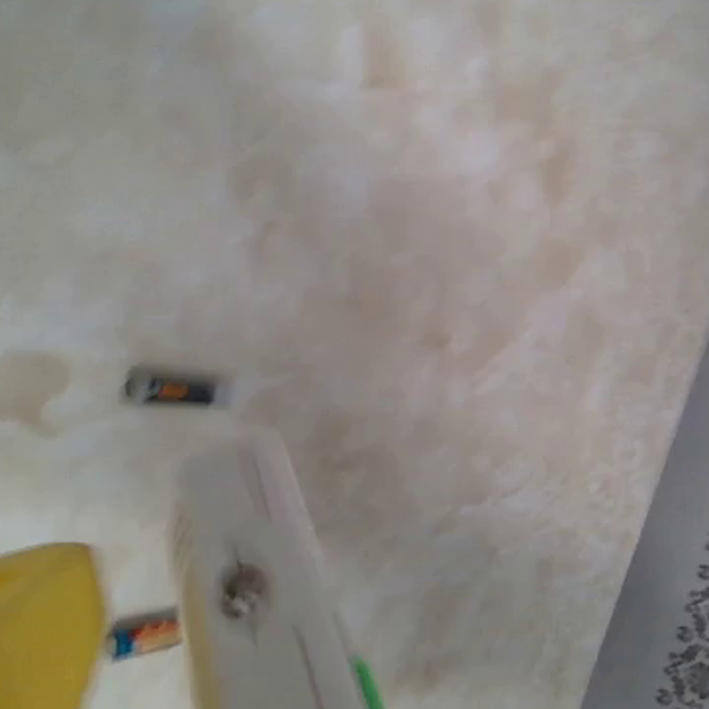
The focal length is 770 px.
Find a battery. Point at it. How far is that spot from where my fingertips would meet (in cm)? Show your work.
Where the fingertips would meet: pixel (418, 587), depth ~ 9.4 cm
Battery: pixel (173, 390), depth ~ 27.9 cm
Ahead = object depth - fingertip depth = 27.9 - 9.4 = 18.5 cm
Right of the fingertips ~ -8.7 cm
Down from the fingertips ~ -0.4 cm
Straight-line distance = sqrt(ahead**2 + right**2 + down**2) = sqrt(18.5**2 + (-8.7)**2 + (-0.4)**2) = 20.4 cm
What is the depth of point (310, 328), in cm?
33.6
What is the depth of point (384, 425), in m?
0.388
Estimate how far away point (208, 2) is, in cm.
26.8
